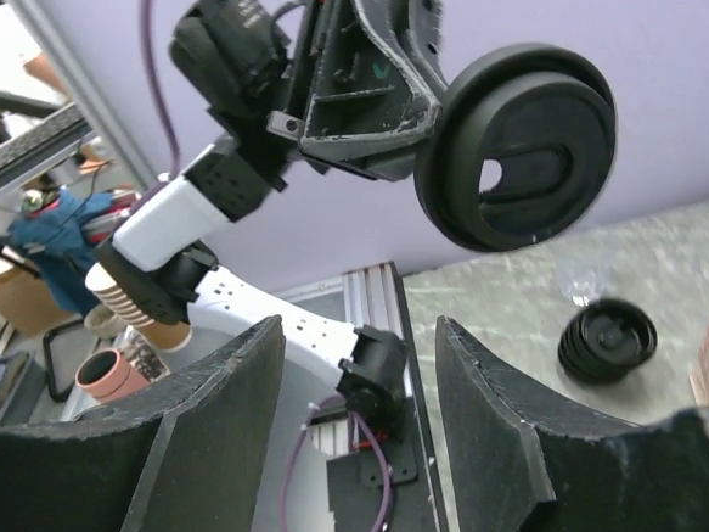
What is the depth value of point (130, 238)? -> ~485 mm
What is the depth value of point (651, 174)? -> ~774 mm
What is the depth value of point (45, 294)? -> ~2342 mm
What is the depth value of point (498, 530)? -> ~73 mm
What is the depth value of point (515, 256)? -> ~798 mm
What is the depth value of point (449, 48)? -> ~621 mm
